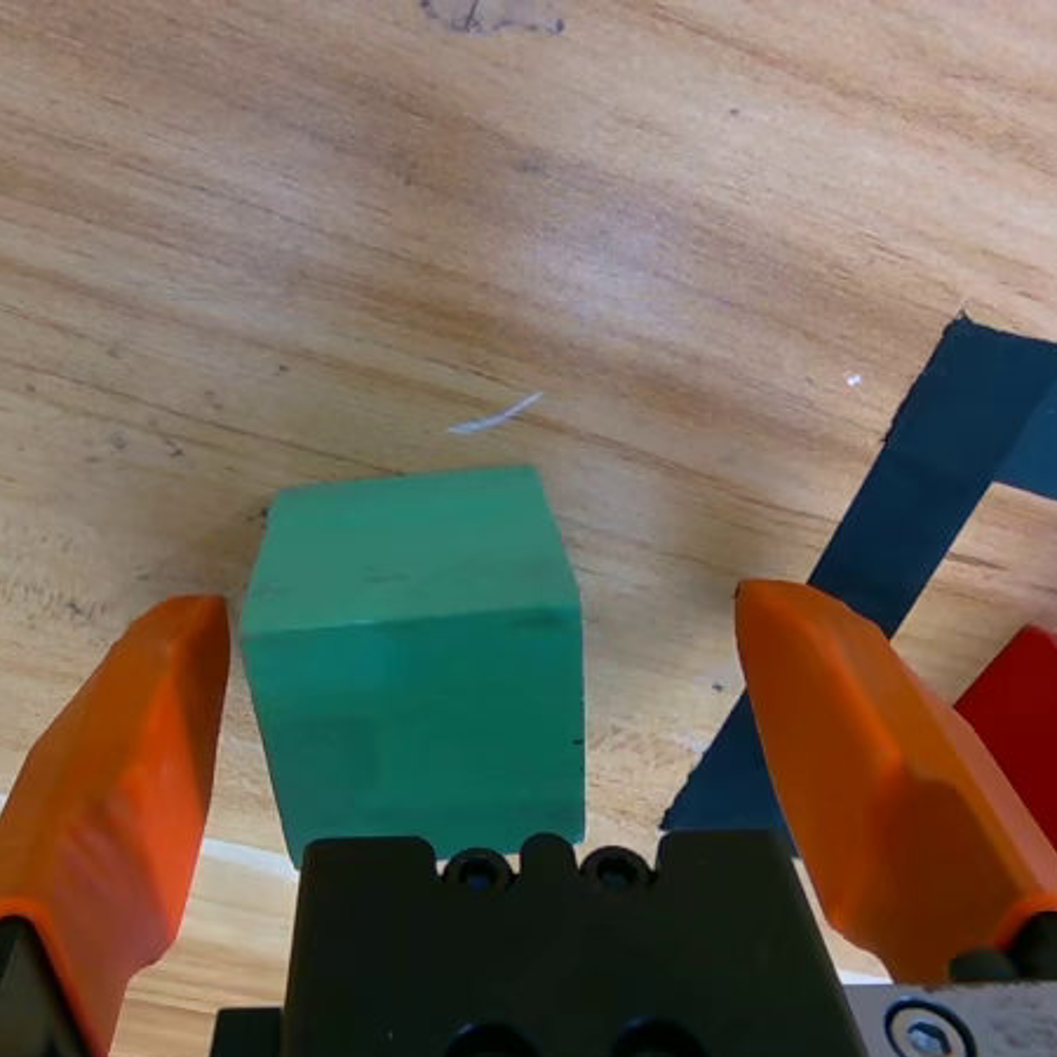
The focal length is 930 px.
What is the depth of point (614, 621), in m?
0.155
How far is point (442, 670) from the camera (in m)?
0.110
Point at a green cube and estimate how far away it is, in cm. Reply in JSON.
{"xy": [416, 654], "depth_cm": 10.8}
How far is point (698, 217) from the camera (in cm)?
12.5
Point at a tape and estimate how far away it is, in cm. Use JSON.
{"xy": [898, 517], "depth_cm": 14.7}
